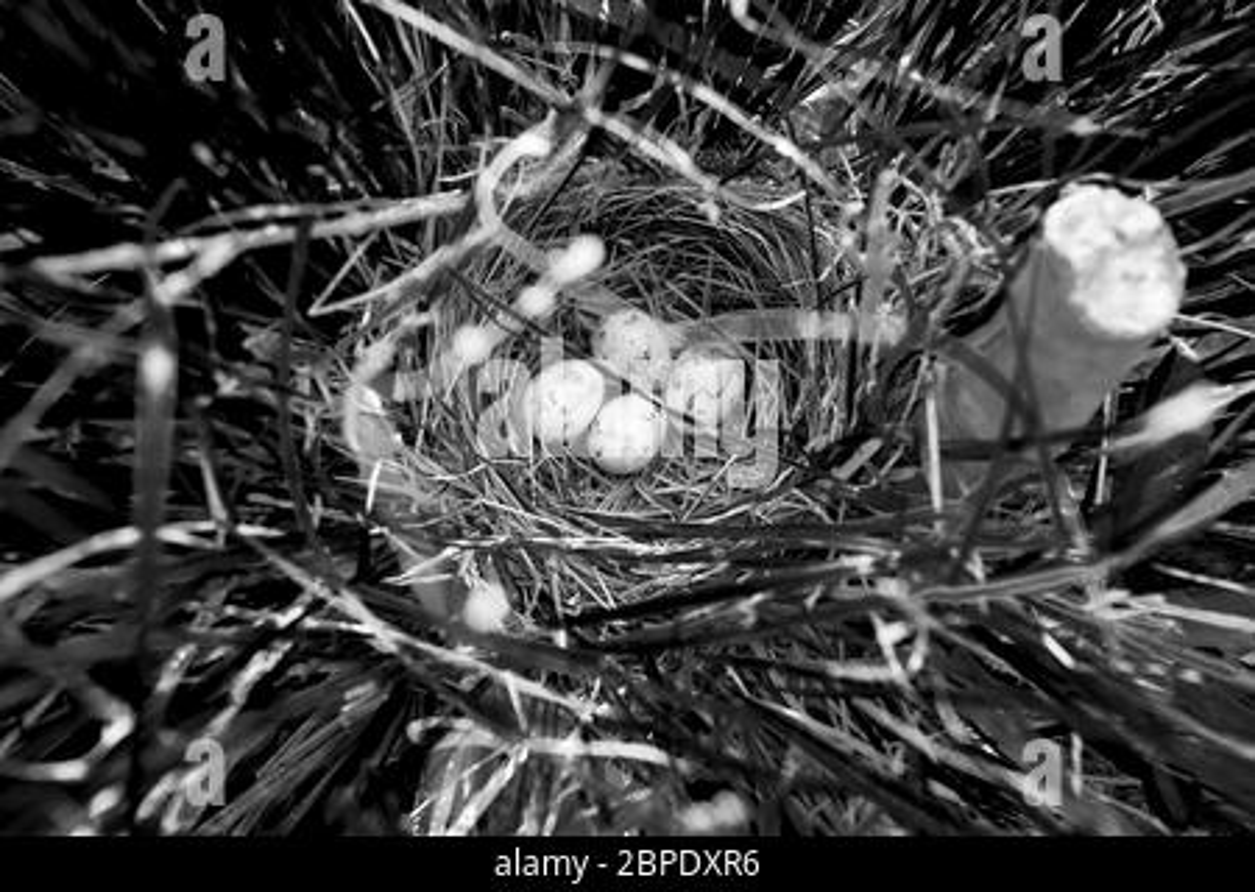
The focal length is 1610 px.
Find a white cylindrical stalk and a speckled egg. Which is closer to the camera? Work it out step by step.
White cylindrical stalk: pixel (1066, 324), depth: about 23.5 cm
Speckled egg: pixel (561, 402), depth: about 31.5 cm
Depths: 23.5 < 31.5
Answer: white cylindrical stalk
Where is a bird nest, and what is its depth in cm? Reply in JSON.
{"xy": [695, 480], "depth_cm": 33.4}
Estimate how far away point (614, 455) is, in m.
0.323
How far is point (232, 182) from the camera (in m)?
0.275
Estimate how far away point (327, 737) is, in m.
0.277
